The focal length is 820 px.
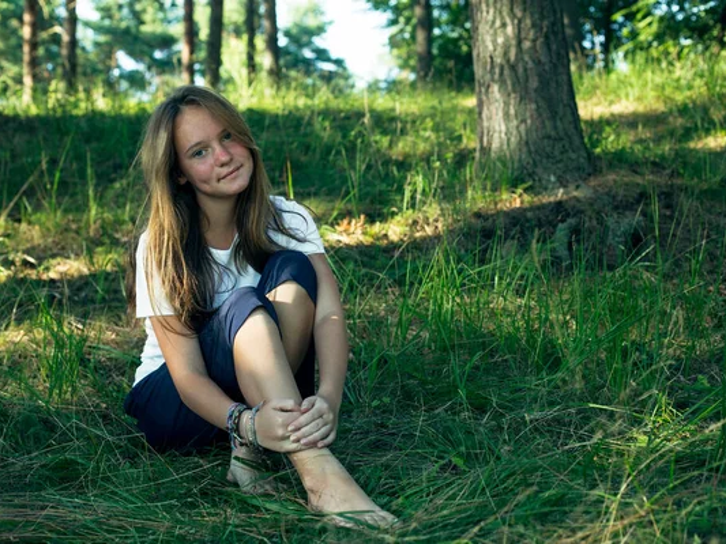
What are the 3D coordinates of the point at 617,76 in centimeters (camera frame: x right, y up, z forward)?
(233, 179, 748)

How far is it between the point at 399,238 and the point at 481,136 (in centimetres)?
87

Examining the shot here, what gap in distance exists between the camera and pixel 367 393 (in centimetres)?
321

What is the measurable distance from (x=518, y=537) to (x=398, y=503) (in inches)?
16.8

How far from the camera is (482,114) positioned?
4974 mm

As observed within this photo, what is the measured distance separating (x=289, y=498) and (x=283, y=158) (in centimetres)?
374

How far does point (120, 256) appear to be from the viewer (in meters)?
4.91

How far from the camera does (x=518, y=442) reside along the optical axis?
267cm

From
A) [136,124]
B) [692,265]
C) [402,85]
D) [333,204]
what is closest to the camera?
[692,265]

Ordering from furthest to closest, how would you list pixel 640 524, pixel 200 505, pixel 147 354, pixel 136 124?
1. pixel 136 124
2. pixel 147 354
3. pixel 200 505
4. pixel 640 524

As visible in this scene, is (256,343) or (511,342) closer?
(256,343)

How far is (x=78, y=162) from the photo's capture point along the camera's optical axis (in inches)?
236

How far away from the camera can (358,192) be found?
5332mm

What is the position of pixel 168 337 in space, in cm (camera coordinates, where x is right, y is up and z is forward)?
(-62, -21, 260)

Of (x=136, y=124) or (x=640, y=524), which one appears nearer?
(x=640, y=524)

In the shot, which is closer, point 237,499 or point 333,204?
point 237,499

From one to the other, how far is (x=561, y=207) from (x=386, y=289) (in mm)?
1123

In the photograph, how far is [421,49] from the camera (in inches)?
538

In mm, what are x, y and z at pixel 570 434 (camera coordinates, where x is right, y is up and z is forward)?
(687, -540, 2714)

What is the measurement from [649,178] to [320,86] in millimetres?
4085

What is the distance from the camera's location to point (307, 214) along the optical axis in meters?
2.99

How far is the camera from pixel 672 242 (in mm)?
4297

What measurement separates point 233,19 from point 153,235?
42.3 metres
